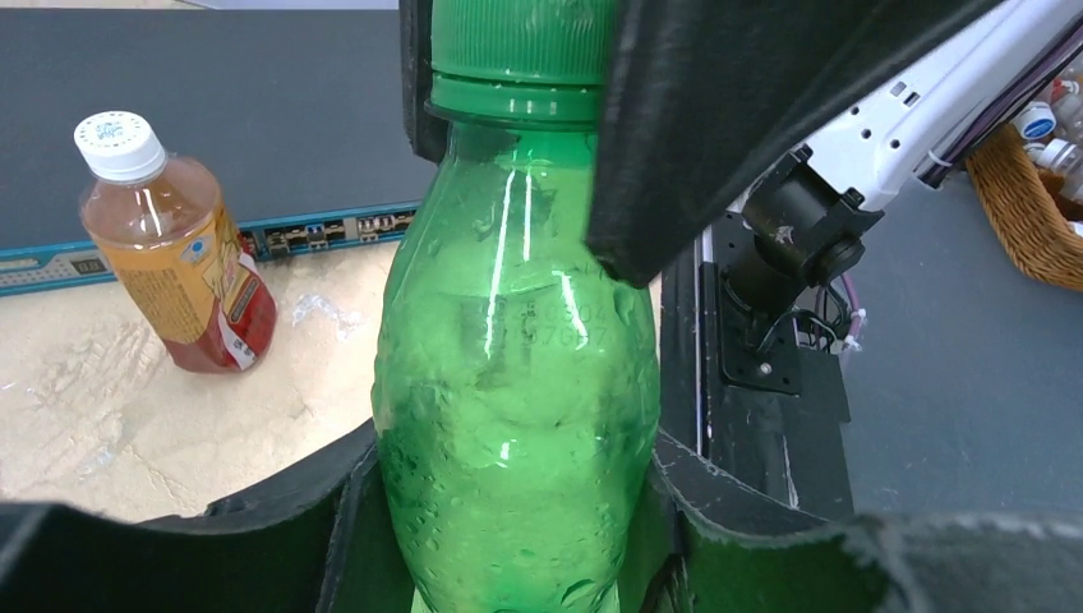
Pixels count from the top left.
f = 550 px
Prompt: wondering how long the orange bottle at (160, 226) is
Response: Somewhere around 0.177 m.

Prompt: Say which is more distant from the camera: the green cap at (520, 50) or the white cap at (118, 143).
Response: The white cap is the more distant one.

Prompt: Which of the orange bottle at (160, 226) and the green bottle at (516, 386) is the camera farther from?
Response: The orange bottle is farther.

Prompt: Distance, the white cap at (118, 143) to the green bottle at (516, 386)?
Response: It's about 0.267 m.

